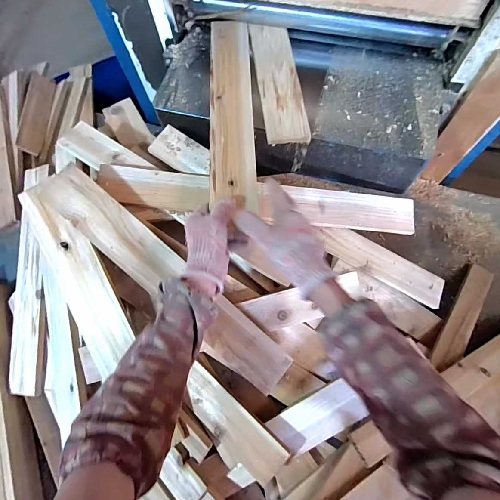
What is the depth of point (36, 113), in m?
0.861
